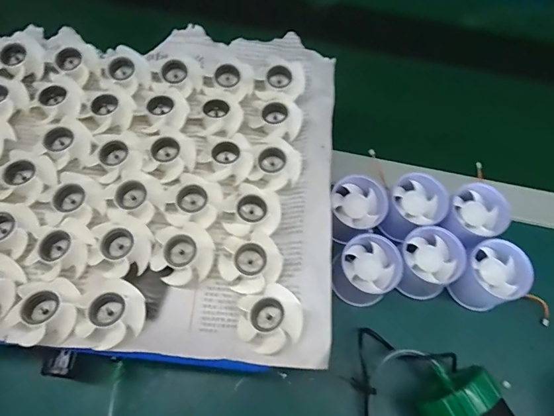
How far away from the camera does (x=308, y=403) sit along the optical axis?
0.345m

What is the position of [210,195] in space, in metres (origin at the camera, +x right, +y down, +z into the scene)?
(-0.050, -0.009, 0.295)

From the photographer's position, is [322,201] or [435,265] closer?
[322,201]

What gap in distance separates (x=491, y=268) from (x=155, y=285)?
284 millimetres

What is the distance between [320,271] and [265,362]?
0.232 feet

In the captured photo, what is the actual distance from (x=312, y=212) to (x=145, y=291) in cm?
13.4

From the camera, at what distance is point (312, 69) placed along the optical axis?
359mm

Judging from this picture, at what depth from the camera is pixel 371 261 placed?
0.349 meters

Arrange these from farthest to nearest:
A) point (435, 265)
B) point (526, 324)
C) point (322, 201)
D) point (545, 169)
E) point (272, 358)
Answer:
point (545, 169) > point (526, 324) > point (435, 265) > point (322, 201) > point (272, 358)

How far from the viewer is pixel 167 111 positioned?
0.331 m

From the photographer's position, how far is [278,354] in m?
0.261

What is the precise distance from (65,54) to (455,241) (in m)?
0.377

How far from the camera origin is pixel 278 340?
0.264 m

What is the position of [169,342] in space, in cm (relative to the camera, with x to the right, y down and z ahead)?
(-7.1, 9.0, 26.5)

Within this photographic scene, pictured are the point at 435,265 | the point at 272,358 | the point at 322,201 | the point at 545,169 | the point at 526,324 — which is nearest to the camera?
the point at 272,358

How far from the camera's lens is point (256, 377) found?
34.6 cm

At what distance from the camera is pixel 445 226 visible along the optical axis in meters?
0.357

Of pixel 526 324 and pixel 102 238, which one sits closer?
pixel 102 238

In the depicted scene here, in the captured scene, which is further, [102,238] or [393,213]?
[393,213]

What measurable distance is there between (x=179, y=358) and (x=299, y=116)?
0.205m

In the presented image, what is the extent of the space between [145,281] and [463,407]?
0.811 ft

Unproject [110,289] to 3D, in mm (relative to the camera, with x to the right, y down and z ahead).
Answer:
(-113, 55, 269)

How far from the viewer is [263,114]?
33.6cm
